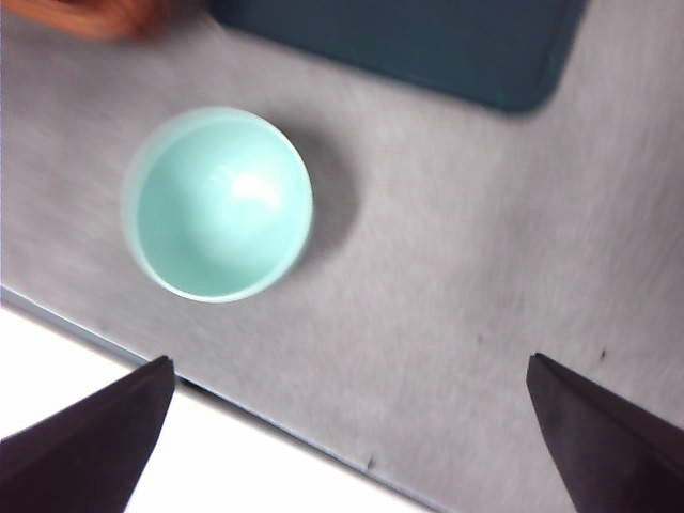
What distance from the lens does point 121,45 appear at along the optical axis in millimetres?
394

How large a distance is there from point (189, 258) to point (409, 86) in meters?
0.20

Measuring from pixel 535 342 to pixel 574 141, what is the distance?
5.38 inches

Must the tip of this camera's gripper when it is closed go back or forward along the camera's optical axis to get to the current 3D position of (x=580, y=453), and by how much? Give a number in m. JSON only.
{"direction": "back", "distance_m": 0.024}

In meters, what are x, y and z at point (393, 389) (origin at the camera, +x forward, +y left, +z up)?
(0.320, -0.029, -0.089)

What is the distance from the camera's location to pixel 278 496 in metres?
0.32

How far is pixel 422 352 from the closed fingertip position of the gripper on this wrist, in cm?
20.6

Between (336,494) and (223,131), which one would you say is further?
(223,131)

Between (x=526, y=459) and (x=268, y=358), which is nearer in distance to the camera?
(x=526, y=459)

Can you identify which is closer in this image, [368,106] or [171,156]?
[171,156]

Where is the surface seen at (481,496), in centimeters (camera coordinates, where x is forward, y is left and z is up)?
(30.1, -8.1, -15.0)

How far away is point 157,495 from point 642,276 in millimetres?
352

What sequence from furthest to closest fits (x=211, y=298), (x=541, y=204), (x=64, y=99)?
(x=64, y=99) → (x=541, y=204) → (x=211, y=298)

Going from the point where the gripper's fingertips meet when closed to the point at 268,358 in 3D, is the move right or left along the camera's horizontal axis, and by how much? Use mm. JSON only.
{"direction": "left", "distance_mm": 58}

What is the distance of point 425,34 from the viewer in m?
0.35

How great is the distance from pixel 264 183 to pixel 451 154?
13.7 centimetres

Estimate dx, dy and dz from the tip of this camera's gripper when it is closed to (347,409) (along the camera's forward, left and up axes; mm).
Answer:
(200, 3, -74)

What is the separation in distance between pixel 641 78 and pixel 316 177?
0.23 meters

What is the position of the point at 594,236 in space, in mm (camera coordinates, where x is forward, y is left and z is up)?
(313, -158, 12)

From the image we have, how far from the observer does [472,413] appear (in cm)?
30.9

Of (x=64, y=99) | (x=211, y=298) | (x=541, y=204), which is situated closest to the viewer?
(x=211, y=298)

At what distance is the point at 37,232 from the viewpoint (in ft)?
1.26

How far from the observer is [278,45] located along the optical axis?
371 mm

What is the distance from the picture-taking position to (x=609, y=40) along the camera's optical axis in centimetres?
32.9

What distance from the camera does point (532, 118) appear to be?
0.33 metres

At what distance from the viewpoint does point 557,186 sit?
322mm

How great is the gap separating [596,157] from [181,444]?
1.125 ft
